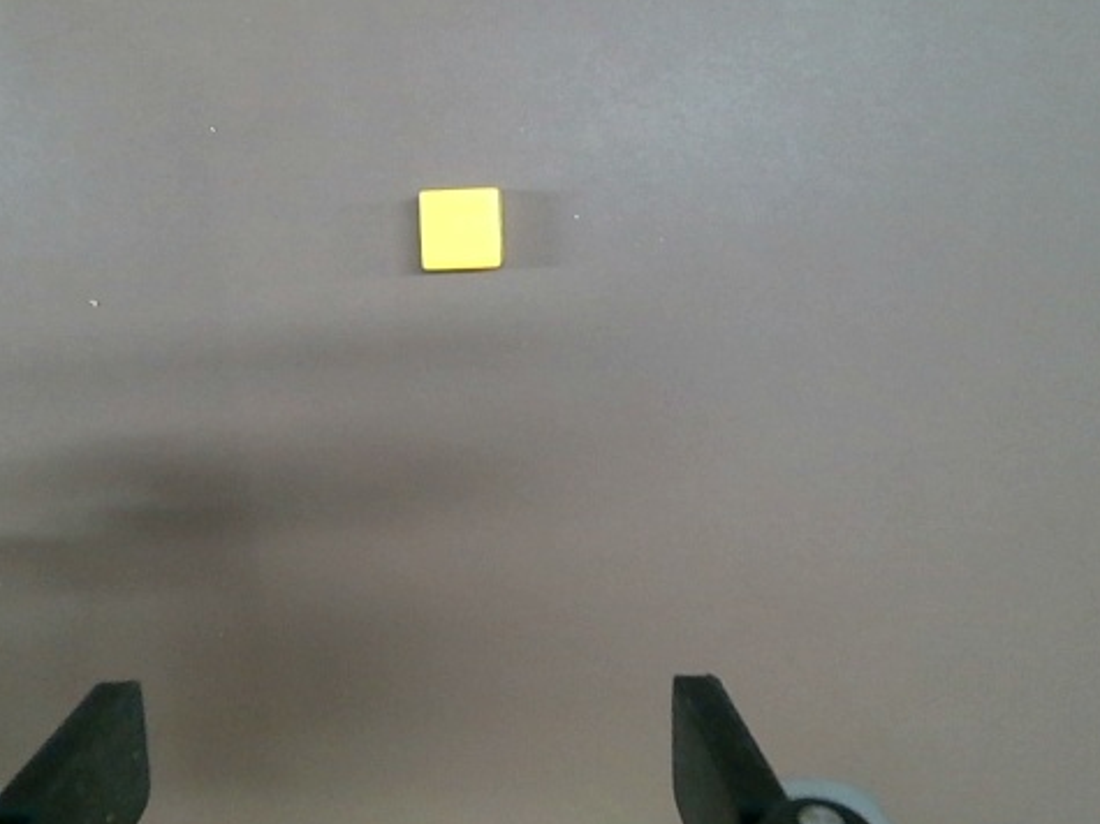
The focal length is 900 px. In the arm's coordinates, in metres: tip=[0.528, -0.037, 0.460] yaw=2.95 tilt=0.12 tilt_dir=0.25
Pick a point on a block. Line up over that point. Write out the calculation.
Block: at (464, 232)
Spot straight below the gripper: (520, 339)
Error right in the image ≈ -0.034 m
Error up in the image ≈ 0.075 m
Image right, in the arm's axes = (cos(yaw), sin(yaw)) = (cos(2.95), sin(2.95)) = (-0.982, 0.190)
Image up, in the arm's axes = (-sin(yaw), cos(yaw)) = (-0.190, -0.982)
Move = error right × image right + error up × image up = -0.034 × (-0.982, 0.190) + 0.075 × (-0.190, -0.982) = (0.019, -0.080) m
Goal = tip + move = (0.528, -0.037) + (0.019, -0.080) = (0.547, -0.117) m
Distance to move = √(0.019² + (-0.080)²) = 0.082 m
Lined up before the move (within 0.02 m)? 0.082 ≥ 0.02, so no
